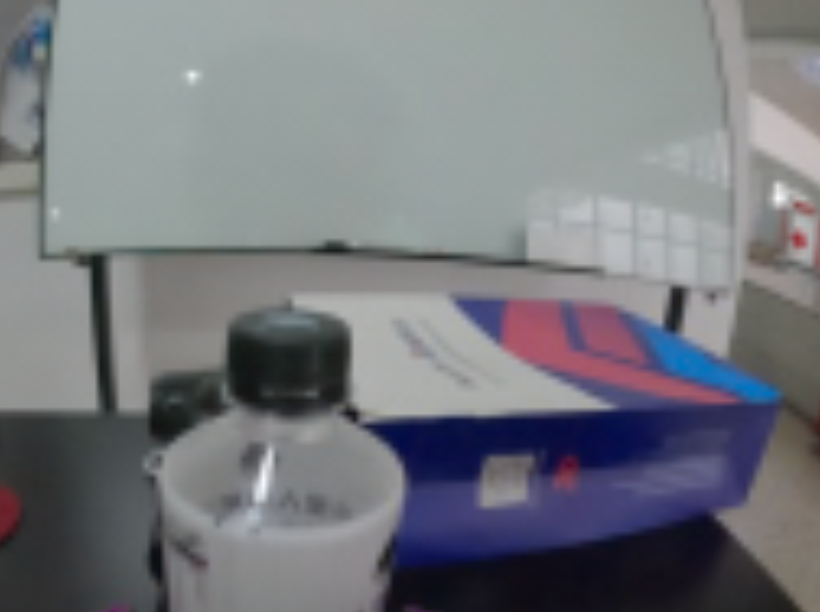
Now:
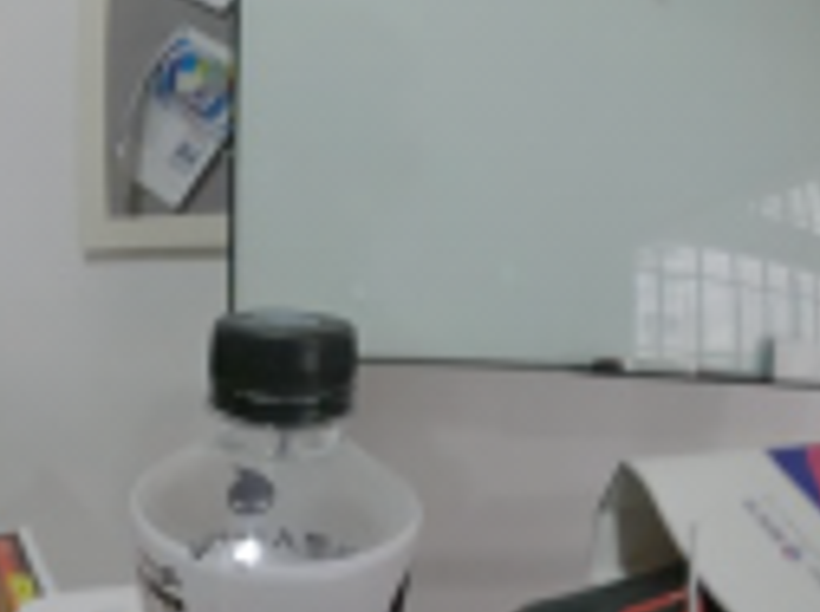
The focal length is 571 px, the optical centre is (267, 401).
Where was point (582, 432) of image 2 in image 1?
hidden
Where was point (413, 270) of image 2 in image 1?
[173, 183]
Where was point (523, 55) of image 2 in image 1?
[275, 12]
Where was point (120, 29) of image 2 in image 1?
out of view
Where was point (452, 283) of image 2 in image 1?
[204, 191]
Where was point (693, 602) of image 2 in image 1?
hidden
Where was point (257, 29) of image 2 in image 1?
[68, 14]
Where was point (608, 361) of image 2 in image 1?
[337, 243]
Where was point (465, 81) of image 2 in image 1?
[222, 38]
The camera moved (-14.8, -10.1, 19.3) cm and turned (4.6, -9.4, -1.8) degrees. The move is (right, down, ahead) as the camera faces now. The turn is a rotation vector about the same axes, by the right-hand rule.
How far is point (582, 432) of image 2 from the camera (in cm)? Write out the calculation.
Same point in image 1: hidden, so can't triangulate
Depth by eye ≈ 105.0 cm
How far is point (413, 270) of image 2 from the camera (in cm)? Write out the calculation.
Same point in image 1: (173, 183)
Lens distortion: too large to triangulate
Depth by eye ≈ 57.1 cm
